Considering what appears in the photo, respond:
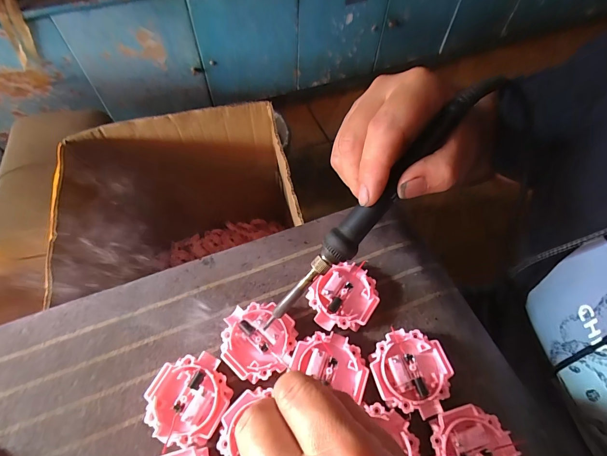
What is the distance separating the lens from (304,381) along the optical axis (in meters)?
0.150

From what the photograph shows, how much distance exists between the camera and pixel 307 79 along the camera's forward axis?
1.251m

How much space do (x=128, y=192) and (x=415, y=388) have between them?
271 mm

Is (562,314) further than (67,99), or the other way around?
(67,99)

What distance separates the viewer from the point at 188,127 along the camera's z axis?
25.21 inches

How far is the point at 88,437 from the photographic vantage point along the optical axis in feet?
0.710

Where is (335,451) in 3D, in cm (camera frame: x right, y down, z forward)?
(1.2, 8.4, 12.3)

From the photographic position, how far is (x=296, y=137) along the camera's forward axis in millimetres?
1197

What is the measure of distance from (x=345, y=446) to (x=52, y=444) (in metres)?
0.209

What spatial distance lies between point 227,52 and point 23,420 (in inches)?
42.49

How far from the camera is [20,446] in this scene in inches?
8.41

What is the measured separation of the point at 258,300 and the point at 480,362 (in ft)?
0.573

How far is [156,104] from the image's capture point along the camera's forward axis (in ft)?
3.489

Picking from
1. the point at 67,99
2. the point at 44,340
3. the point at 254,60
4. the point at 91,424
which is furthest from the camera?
the point at 254,60

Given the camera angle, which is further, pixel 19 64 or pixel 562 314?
pixel 19 64

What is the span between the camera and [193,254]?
0.891m

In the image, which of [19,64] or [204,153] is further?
[19,64]

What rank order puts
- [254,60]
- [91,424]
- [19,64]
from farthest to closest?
[254,60] > [19,64] > [91,424]

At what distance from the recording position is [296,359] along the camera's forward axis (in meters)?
0.229

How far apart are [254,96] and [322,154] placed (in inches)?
13.24

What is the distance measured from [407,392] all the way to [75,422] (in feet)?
0.734

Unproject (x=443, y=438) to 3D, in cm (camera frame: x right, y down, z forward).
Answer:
(8.8, 13.2, 20.5)

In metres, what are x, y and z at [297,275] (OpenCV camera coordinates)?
(-0.005, 0.040, 0.272)
